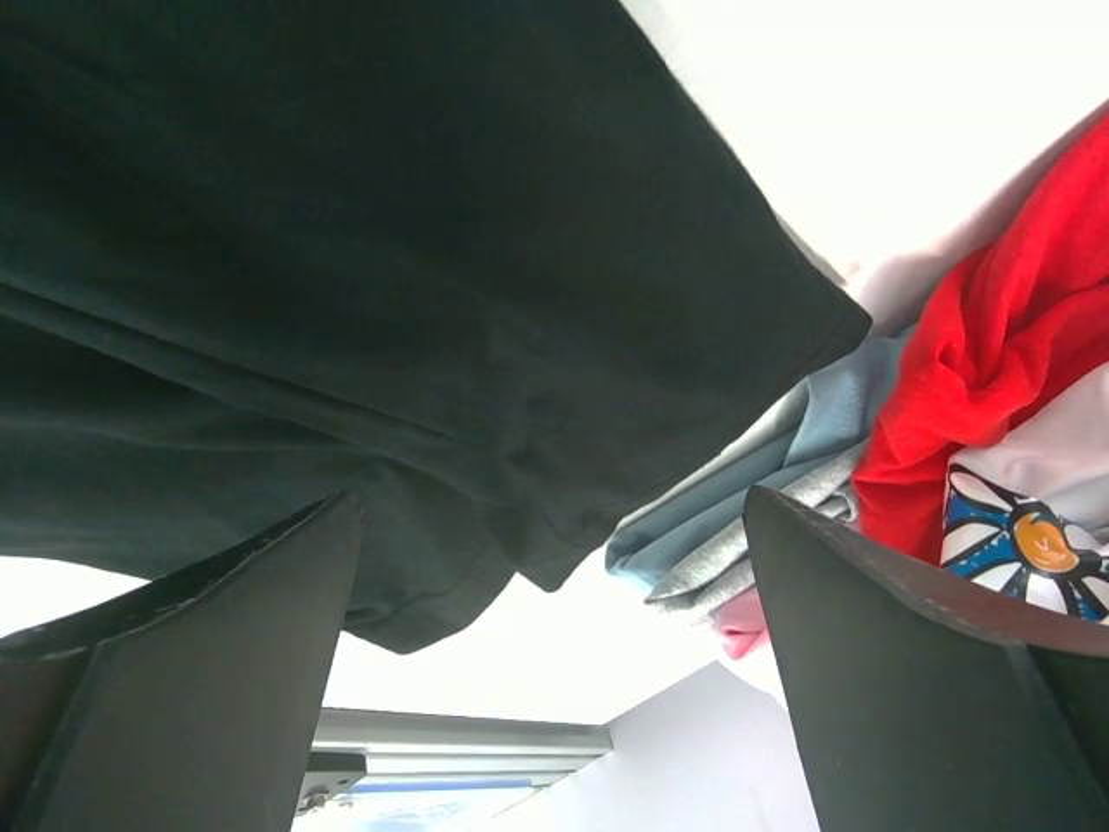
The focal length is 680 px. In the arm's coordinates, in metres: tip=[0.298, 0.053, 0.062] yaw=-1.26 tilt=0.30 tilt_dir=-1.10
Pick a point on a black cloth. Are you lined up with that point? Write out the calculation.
Black cloth: at (428, 259)
Going straight down, the gripper lands at: (510, 394)
Error right in the image ≈ -0.016 m
Error up in the image ≈ 0.043 m
Image right, in the arm's axes = (cos(yaw), sin(yaw)) = (cos(-1.26), sin(-1.26)) = (0.306, -0.952)
Image up, in the arm's axes = (-sin(yaw), cos(yaw)) = (0.952, 0.306)
Move = error right * image right + error up * image up = -0.016 * (0.306, -0.952) + 0.043 * (0.952, 0.306) = (0.036, 0.028) m
New position = tip + move = (0.298, 0.053) + (0.036, 0.028) = (0.334, 0.081) m
Length of the move = sqrt(0.036^2 + 0.028^2) = 0.046 m
Lined up (within 0.02 m)? 0.046 >= 0.02, so no
